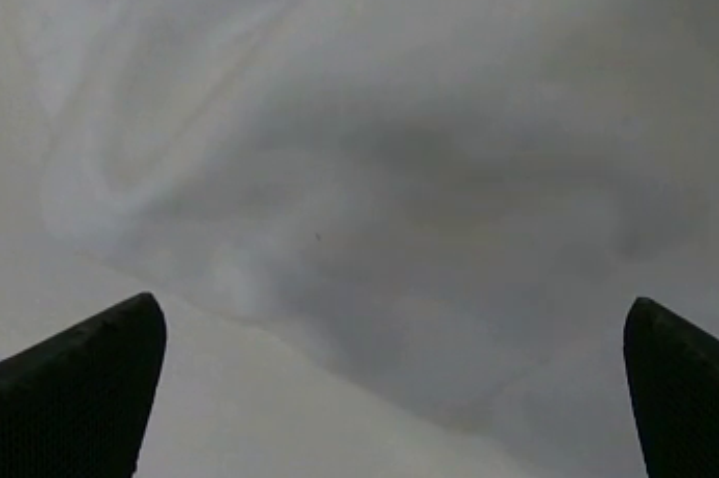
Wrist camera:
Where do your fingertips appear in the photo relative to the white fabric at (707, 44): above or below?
Below.
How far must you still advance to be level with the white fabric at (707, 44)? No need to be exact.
Approximately 0.06 m.
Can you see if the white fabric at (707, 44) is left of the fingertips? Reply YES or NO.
NO.
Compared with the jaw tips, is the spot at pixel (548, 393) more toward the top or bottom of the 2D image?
Bottom.
